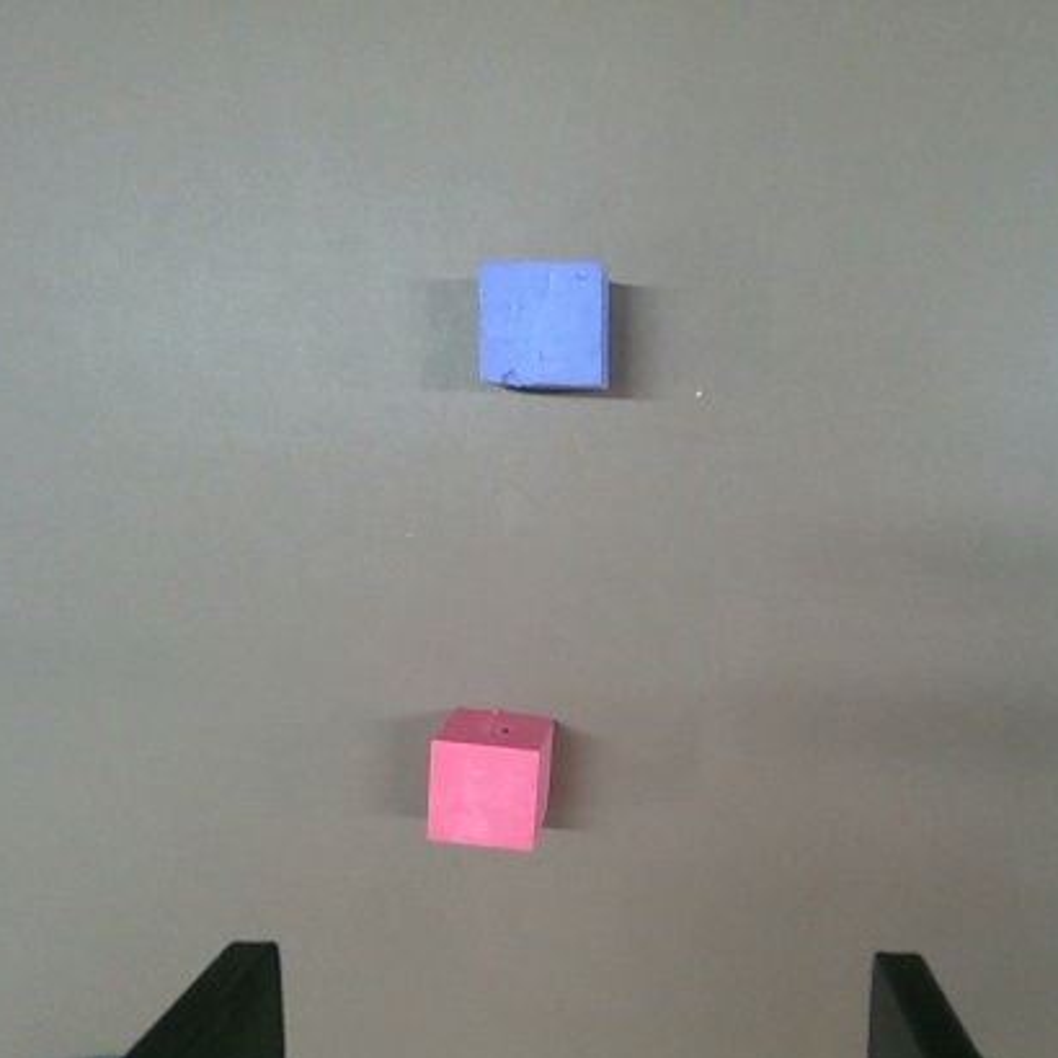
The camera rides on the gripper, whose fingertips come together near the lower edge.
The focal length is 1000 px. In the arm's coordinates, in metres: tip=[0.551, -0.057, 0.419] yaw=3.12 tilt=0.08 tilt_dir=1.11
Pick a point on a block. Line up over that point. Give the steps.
Block: pixel (543, 310)
Going straight down, the gripper lands at: (648, 618)
Offset right in the image ≈ -0.047 m
Offset up in the image ≈ 0.165 m
Image right, in the arm's axes = (cos(yaw), sin(yaw)) = (cos(3.12), sin(3.12)) = (-1.000, 0.022)
Image up, in the arm's axes = (-sin(yaw), cos(yaw)) = (-0.022, -1.000)
Move = offset right × image right + offset up × image up = -0.047 × (-1.000, 0.022) + 0.165 × (-0.022, -1.000) = (0.043, -0.166) m
New position = tip + move = (0.551, -0.057) + (0.043, -0.166) = (0.594, -0.223) m
Distance to move = √(0.043² + (-0.166)²) = 0.171 m
Already lined up (within 0.02 m)? 0.171 ≥ 0.02, so no
